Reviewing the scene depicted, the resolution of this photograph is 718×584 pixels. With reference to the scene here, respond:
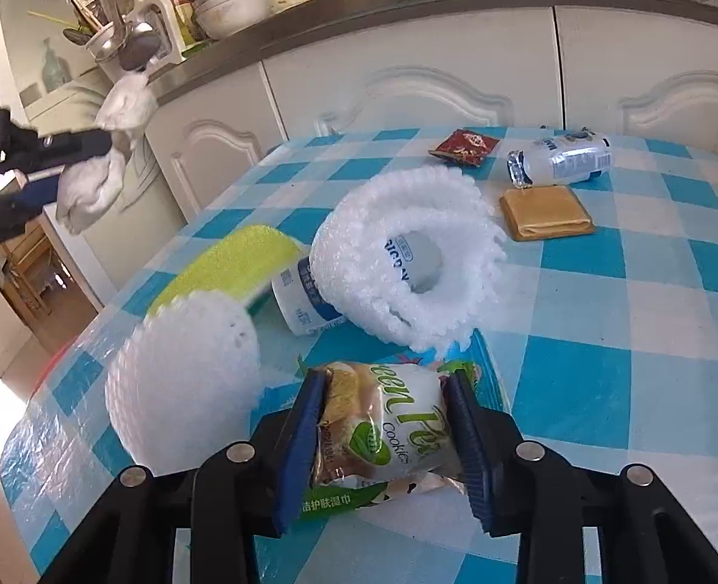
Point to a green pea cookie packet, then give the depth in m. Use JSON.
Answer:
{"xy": [382, 425], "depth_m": 0.096}

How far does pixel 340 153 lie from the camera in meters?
0.450

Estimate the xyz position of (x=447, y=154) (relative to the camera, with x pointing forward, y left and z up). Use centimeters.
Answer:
(34.0, -8.5, 13.4)

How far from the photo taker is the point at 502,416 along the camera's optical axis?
88mm

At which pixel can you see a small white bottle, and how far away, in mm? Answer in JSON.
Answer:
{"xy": [301, 298], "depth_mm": 191}

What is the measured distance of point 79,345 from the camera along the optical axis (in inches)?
11.34

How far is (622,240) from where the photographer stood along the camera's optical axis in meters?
0.209

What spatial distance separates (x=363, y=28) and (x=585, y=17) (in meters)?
0.271

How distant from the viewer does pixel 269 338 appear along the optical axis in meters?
0.229

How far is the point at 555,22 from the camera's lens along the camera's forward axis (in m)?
0.292

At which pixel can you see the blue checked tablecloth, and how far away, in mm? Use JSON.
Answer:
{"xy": [661, 346], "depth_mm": 145}

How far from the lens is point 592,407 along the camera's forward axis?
13.9 centimetres

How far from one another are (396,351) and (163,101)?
71.5 centimetres

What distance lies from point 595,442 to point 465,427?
3.42 inches

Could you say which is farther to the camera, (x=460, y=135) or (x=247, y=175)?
(x=247, y=175)

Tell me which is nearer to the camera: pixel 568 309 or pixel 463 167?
pixel 568 309

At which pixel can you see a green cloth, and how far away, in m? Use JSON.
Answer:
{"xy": [230, 267], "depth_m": 0.260}

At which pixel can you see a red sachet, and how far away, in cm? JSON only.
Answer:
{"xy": [463, 146], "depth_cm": 34.2}

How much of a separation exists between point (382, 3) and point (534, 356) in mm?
408

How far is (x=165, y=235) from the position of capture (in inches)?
35.11

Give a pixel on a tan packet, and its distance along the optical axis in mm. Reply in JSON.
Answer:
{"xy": [545, 213], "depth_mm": 238}

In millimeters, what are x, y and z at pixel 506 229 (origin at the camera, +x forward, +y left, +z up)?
(250, -105, 45)

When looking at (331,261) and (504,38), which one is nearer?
(331,261)
